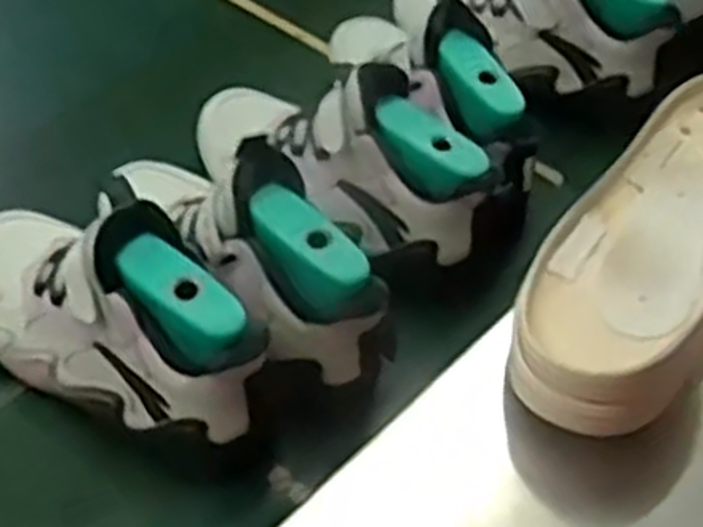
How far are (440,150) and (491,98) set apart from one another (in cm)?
5.6

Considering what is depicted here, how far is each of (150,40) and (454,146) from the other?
1.154 feet

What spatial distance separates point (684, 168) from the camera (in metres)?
0.607

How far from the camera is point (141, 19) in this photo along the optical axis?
0.860 m

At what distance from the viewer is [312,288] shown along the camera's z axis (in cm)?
52.3

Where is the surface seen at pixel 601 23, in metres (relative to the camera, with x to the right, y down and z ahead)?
(0.177, -0.170, 0.719)

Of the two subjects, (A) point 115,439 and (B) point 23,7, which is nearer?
(A) point 115,439

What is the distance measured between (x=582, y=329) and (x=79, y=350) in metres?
0.266

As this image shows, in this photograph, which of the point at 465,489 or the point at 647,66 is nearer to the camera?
the point at 465,489

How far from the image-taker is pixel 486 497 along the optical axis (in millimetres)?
518

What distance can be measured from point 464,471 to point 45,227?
284 mm

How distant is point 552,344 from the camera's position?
525 mm

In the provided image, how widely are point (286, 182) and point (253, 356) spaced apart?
10.1 centimetres

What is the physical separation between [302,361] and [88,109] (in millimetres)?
345

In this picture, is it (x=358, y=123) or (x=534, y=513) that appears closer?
(x=534, y=513)

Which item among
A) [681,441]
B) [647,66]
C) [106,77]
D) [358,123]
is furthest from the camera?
[106,77]

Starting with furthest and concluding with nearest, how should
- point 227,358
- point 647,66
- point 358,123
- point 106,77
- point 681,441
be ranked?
point 106,77 > point 647,66 > point 358,123 > point 681,441 > point 227,358

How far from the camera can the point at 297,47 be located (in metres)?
0.821

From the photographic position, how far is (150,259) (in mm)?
508

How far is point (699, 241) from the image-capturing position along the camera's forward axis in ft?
1.862

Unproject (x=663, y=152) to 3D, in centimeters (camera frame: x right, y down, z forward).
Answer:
(18.8, -6.7, 61.6)

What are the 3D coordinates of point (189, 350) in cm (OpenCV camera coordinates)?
(-7.9, 4.2, 50.0)

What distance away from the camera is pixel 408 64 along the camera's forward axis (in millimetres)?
669
